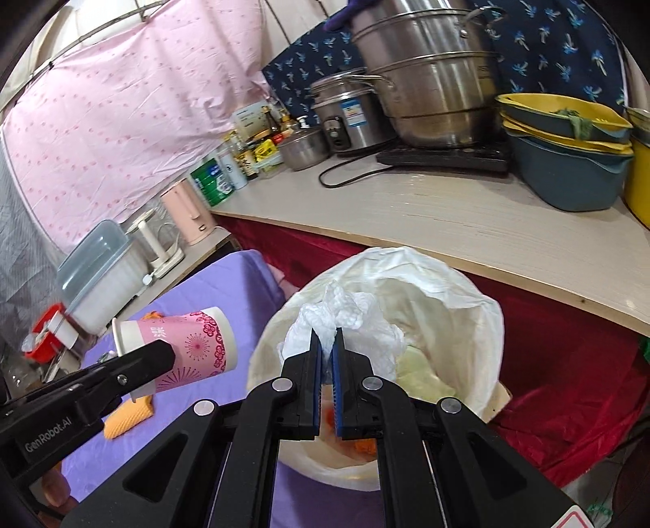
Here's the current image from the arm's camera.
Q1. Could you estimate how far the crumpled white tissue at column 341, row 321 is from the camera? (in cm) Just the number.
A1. 12.3

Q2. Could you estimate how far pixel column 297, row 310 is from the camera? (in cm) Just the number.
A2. 31.4

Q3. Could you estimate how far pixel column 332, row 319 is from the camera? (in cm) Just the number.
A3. 12.4

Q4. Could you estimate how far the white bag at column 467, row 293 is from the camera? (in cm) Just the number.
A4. 21.1

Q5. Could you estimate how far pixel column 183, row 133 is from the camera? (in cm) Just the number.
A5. 84.4

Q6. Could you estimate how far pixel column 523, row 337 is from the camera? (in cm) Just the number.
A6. 24.8

